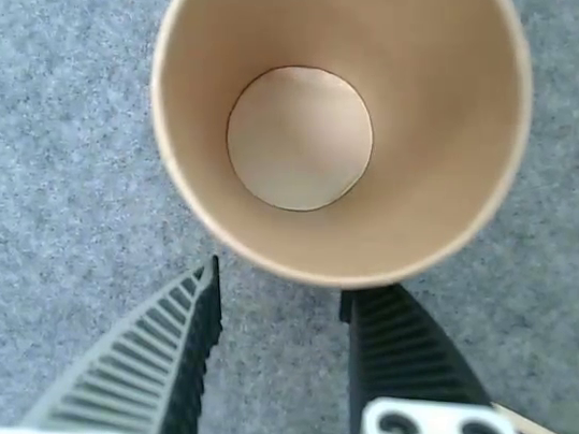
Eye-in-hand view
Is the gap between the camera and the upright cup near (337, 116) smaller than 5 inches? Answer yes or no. No
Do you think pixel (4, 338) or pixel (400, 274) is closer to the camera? pixel (400, 274)
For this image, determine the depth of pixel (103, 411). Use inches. 3.2
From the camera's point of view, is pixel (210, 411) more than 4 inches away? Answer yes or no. Yes
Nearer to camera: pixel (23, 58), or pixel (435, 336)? pixel (435, 336)
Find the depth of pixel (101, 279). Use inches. 6.9
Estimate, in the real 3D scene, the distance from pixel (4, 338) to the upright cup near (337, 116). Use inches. 5.8
